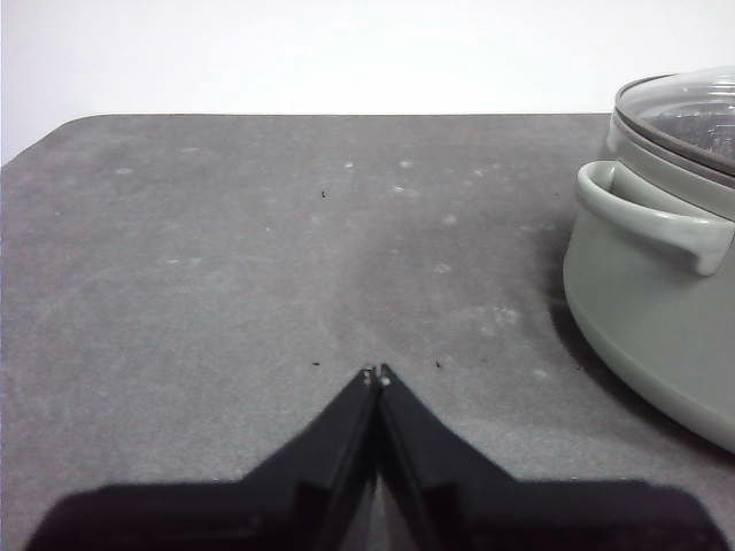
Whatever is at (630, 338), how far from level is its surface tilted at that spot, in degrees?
88°
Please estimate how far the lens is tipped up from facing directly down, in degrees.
57°
